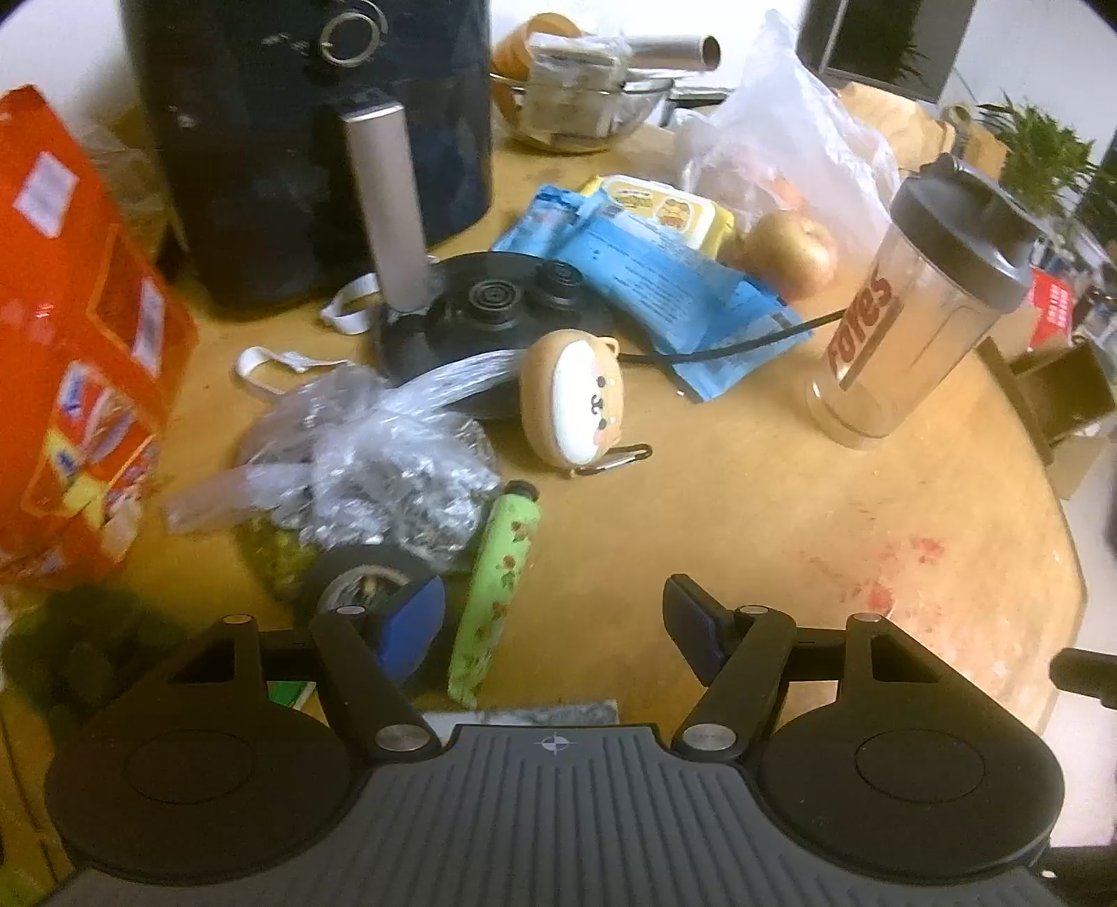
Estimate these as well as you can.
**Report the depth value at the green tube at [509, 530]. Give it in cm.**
The green tube at [509, 530] appears at a camera distance of 22.3 cm.

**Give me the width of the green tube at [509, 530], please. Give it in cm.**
Edge to edge, the green tube at [509, 530] spans 1.8 cm.

